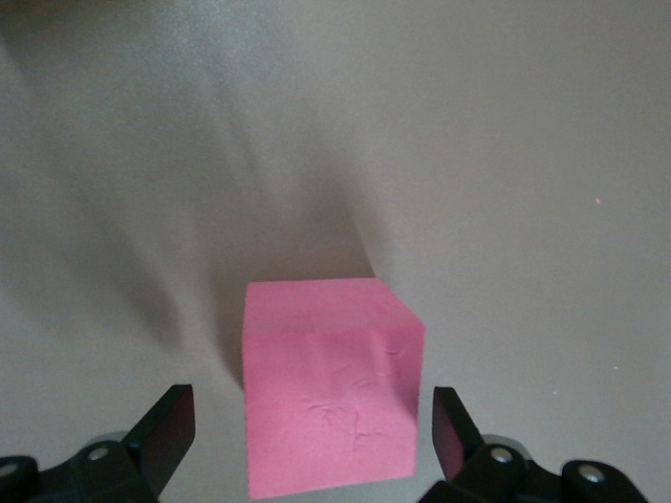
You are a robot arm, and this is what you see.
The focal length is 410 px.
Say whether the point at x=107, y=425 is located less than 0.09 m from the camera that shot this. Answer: no
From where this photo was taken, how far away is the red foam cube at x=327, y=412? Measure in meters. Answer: 0.128 m or so.
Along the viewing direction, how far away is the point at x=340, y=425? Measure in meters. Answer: 0.130 m.
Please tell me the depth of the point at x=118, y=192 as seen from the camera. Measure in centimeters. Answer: Around 16.1 cm.
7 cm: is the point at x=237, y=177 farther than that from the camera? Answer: yes
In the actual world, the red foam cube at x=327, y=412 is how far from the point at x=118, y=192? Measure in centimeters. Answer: Around 11.7 cm.
